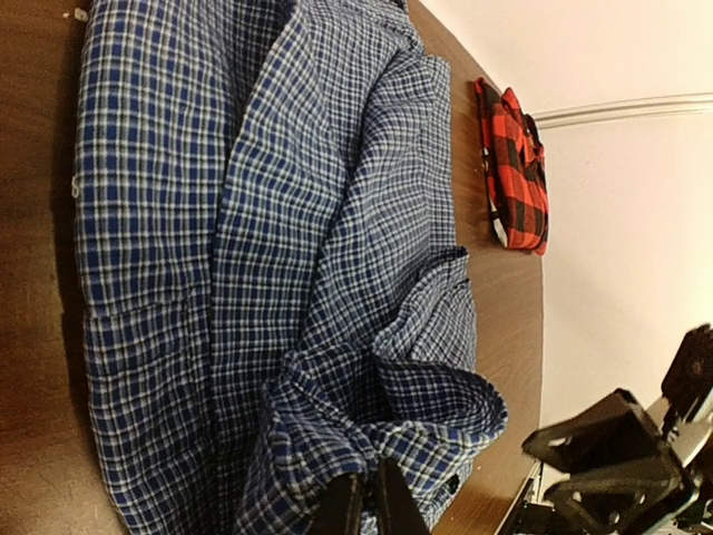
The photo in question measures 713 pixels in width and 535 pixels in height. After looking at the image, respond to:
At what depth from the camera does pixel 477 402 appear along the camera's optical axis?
154mm

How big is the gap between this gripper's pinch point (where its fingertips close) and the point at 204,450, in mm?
74

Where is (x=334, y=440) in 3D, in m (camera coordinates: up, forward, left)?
(-0.046, 0.100, 0.009)

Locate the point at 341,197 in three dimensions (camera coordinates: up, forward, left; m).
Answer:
(0.042, 0.189, 0.013)

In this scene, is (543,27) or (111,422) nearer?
(111,422)

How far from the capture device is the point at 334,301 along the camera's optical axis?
7.04 inches

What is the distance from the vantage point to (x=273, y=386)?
0.144 m

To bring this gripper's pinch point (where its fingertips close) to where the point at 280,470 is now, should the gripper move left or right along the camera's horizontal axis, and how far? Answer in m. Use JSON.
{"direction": "left", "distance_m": 0.024}

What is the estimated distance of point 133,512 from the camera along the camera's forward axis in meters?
0.094

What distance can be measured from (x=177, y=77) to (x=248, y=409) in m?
0.133

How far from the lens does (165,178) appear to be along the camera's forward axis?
0.109m

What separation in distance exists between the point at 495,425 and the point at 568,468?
12.0 cm

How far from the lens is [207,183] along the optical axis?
0.126 m

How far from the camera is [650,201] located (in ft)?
1.934

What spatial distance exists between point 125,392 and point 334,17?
215mm

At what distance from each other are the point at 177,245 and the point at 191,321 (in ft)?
0.091

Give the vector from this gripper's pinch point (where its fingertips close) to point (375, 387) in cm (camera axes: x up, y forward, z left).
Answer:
(-0.2, 9.3, -0.4)

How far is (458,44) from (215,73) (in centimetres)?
37.7

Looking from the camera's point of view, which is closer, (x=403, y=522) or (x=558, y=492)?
(x=403, y=522)

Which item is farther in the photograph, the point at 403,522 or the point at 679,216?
the point at 679,216

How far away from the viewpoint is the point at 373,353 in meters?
0.183

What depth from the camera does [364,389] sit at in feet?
0.595

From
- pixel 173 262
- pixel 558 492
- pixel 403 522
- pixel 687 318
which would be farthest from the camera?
pixel 687 318

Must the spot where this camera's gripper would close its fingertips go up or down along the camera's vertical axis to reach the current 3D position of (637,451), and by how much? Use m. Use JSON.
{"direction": "down", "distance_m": 0.053}

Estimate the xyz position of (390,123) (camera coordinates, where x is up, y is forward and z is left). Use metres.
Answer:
(0.091, 0.207, -0.014)

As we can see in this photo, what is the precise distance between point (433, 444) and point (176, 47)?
0.166m

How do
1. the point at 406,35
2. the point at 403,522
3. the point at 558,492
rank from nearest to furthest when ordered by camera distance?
the point at 403,522 → the point at 558,492 → the point at 406,35
